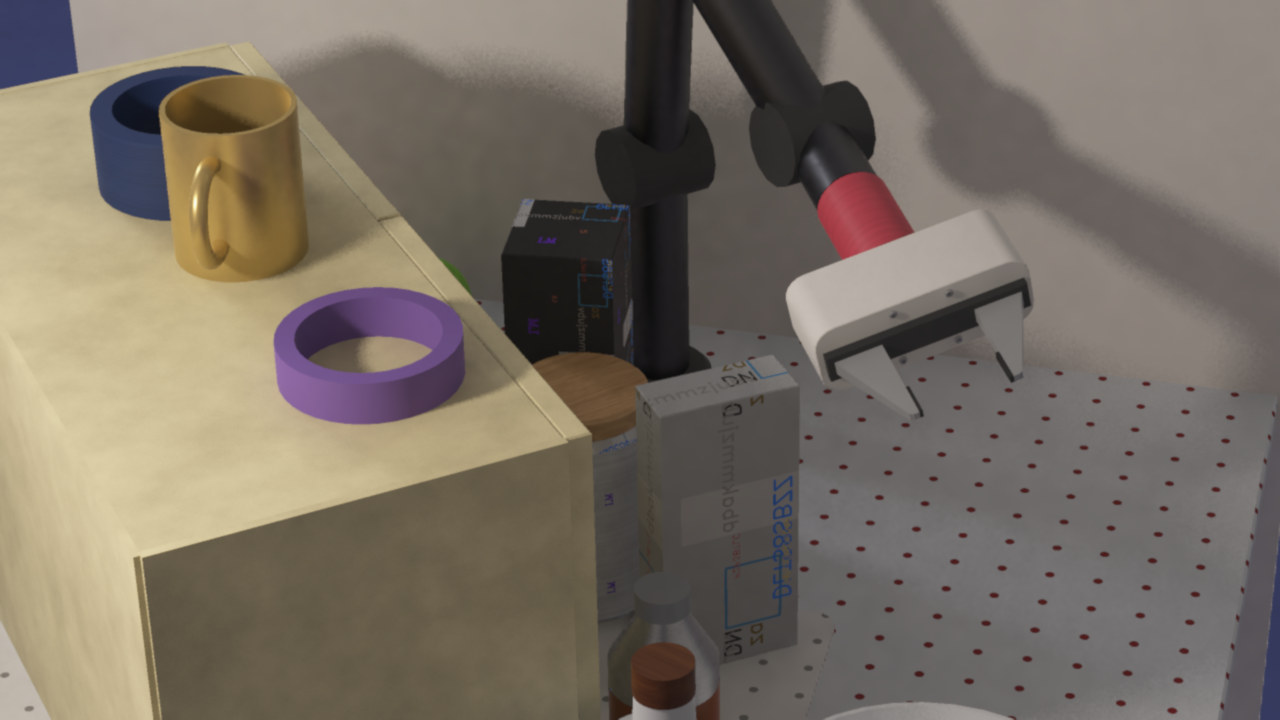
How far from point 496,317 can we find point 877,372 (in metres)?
0.50

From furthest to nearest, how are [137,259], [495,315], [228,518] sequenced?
[495,315] > [137,259] > [228,518]

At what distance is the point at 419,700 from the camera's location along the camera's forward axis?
157.6cm

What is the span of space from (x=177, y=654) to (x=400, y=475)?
13.8 cm

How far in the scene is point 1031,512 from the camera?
6.431 feet

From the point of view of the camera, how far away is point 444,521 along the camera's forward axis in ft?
5.02

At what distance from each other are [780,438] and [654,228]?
26.4cm

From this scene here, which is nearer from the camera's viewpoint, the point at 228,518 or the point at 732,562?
the point at 228,518

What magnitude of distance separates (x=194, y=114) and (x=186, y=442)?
0.768 feet

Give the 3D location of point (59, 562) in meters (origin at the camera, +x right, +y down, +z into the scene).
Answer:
(-0.308, 0.107, 1.644)

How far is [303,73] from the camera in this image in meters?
2.15

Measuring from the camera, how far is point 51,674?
5.752ft

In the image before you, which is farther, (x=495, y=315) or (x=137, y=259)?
(x=495, y=315)

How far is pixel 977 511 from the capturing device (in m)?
1.96

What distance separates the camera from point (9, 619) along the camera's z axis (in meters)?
1.84

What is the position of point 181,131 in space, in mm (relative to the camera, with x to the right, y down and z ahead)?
(-243, -121, 1645)

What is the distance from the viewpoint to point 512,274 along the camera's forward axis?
72.78 inches
